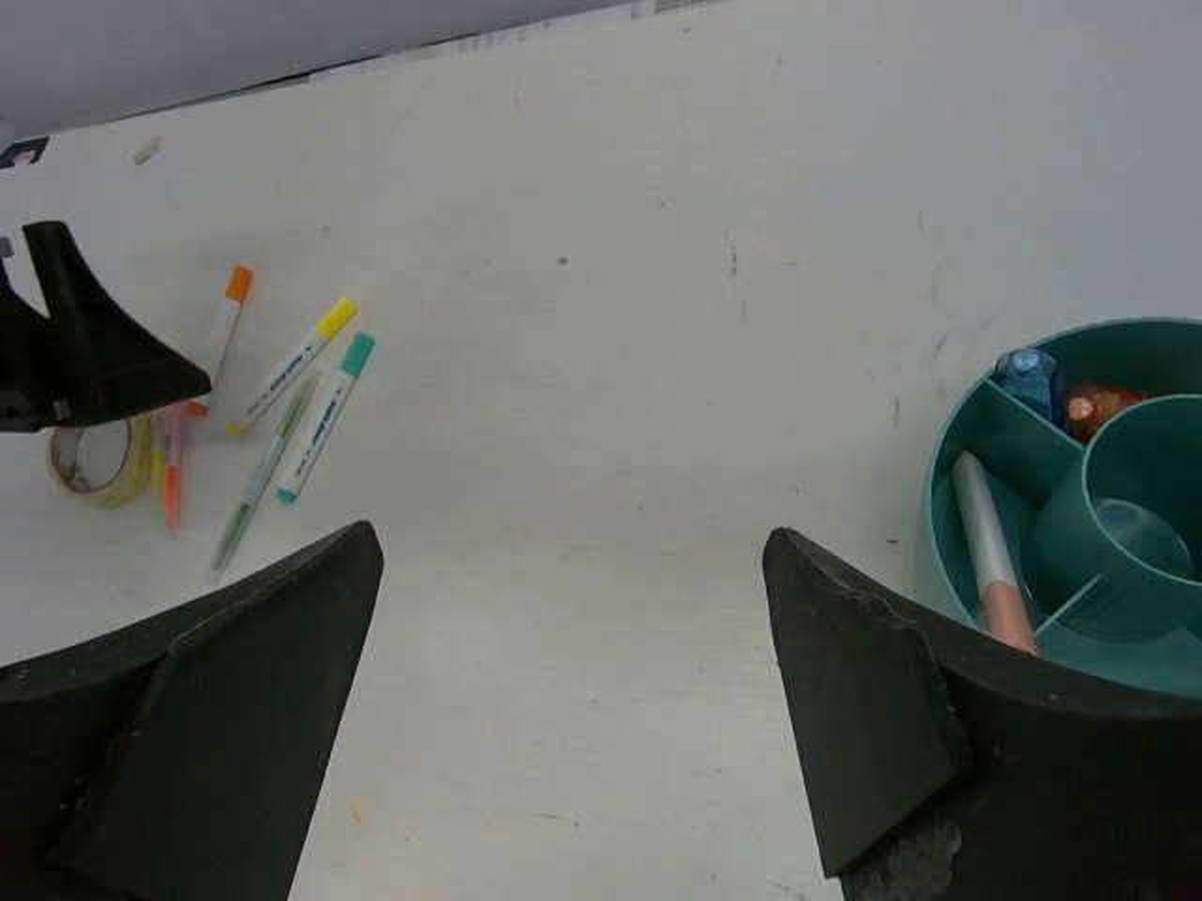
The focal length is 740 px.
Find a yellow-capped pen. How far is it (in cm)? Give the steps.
Location: (340, 314)
Endpoints: (230, 433), (351, 301)
Size in pixels = sqrt((351 - 230)^2 + (433 - 301)^2) = 179 px
Actual size: about 12.2 cm
Distance from the camera = focal length * actual size / size in pixels = 740 * 12.2 / 179 = 50.4 cm
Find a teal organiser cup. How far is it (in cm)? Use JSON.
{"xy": [1086, 595], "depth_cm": 24.8}
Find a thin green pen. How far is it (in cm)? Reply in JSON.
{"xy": [293, 413], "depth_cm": 49.2}
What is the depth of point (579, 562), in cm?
39.5
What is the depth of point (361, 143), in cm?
58.5
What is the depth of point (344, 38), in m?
0.639
